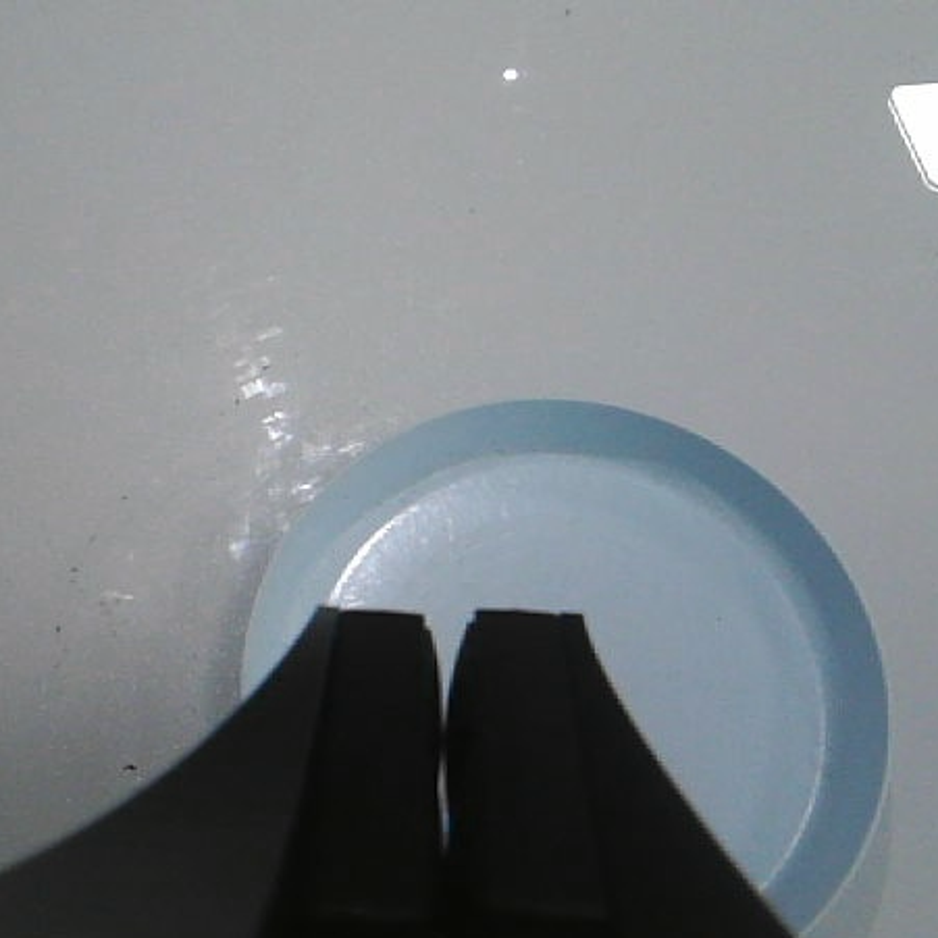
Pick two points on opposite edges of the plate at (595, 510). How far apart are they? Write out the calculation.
True size ≈ 18.9 cm
Opposite edges: (319, 497), (887, 744)
Size in the image = √((887 − 319)² + (744 − 497)²) = 619 px
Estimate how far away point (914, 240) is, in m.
0.416
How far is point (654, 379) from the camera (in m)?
0.379
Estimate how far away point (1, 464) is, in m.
0.358
